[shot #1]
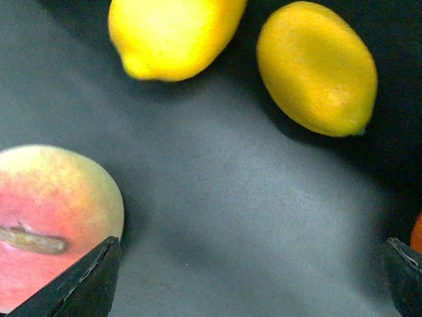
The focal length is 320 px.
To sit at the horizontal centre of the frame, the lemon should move left.
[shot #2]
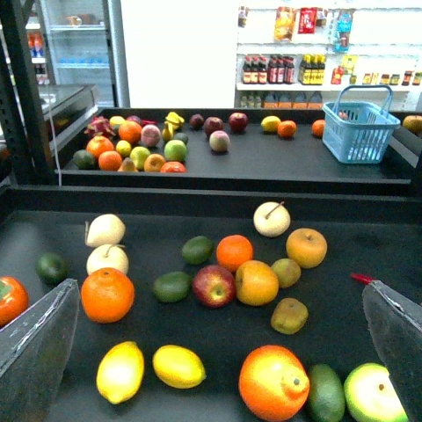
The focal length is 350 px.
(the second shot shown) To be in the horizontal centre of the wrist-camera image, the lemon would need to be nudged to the right.
